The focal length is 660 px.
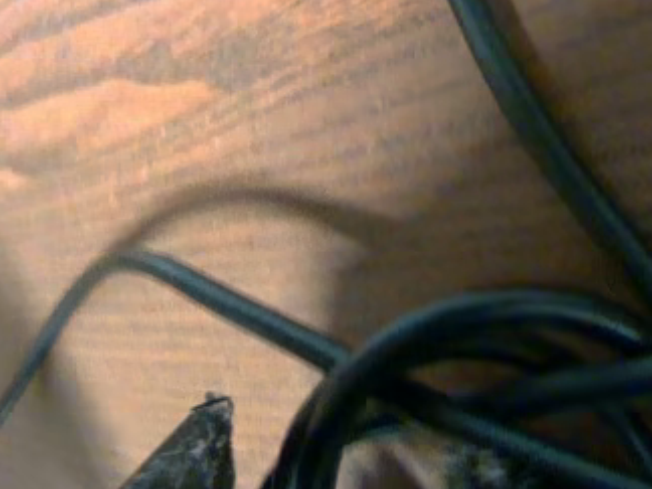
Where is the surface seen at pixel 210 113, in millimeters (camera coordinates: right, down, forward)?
(-23, -26, 129)

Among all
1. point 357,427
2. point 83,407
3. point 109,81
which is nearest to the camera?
point 357,427

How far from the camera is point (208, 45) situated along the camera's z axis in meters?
0.13

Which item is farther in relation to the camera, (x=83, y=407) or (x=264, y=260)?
(x=83, y=407)

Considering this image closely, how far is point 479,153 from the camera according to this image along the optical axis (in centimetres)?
9.2

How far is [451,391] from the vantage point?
0.10m

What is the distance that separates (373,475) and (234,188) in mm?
59

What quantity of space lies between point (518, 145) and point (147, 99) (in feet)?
0.29

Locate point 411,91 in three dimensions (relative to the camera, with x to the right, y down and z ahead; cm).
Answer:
(1.3, -2.3, 9.8)

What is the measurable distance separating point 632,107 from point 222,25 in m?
0.08

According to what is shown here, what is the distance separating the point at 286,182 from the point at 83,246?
0.248ft

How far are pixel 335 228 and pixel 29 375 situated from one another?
133 millimetres

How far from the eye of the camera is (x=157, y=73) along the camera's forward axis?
0.456 ft

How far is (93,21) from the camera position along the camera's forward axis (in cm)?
15.3

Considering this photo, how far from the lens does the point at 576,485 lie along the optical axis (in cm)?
7.9

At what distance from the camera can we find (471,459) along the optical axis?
3.20 inches

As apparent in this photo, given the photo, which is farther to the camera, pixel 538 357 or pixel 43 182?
pixel 43 182

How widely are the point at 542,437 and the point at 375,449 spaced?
34 mm

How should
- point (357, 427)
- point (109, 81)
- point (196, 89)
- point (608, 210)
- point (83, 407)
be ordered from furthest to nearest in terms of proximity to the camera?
1. point (83, 407)
2. point (109, 81)
3. point (196, 89)
4. point (357, 427)
5. point (608, 210)

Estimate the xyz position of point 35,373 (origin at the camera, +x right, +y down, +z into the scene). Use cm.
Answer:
(-8.6, 3.8, 19.5)

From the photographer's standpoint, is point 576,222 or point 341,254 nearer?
point 576,222

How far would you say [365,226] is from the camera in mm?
107

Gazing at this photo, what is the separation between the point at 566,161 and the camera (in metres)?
0.08
